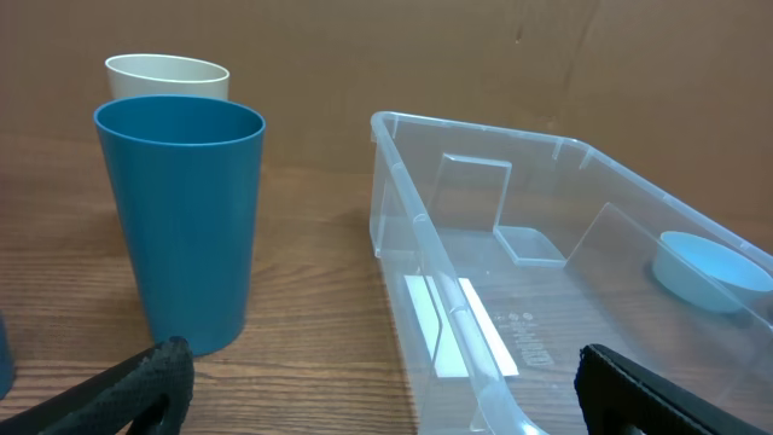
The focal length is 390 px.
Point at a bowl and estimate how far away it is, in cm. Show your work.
Pixel: (704, 272)
Edge pixels: (700, 306), (722, 246)
Size in pixels = √((722 - 700)² + (306 - 246)²) = 64 px
True size ≈ 5.1 cm
Depth = focal length · true size / size in pixels = 390 · 5.1 / 64 = 31.1 cm
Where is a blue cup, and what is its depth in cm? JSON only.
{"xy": [191, 219], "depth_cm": 21.9}
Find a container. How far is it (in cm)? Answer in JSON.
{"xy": [519, 224], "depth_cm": 50.7}
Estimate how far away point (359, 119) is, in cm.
58.4
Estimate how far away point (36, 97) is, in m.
0.511
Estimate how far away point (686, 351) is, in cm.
31.8
